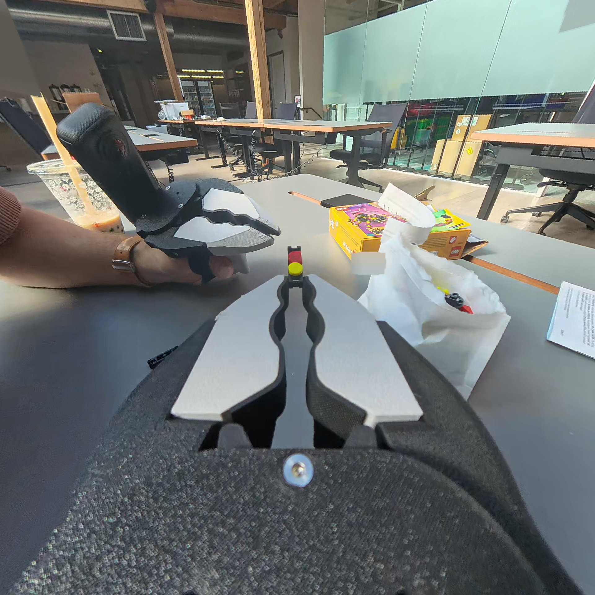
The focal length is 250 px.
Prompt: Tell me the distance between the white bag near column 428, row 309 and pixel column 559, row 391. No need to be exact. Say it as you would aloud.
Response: one hundred thirty-four millimetres

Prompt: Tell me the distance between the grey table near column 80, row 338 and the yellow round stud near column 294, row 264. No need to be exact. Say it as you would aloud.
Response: two hundred sixty-one millimetres

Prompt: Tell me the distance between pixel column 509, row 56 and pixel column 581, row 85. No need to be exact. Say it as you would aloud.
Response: seven hundred forty-eight millimetres

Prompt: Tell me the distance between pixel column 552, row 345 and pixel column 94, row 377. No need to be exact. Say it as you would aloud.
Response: four hundred fourteen millimetres

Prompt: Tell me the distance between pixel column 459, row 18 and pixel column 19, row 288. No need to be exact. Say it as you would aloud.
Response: four thousand five hundred thirty-eight millimetres

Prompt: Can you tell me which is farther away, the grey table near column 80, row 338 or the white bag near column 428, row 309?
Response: the grey table

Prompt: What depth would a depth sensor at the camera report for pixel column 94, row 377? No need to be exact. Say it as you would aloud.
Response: two hundred twenty millimetres

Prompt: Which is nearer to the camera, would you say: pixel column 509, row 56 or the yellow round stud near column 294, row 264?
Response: the yellow round stud near column 294, row 264

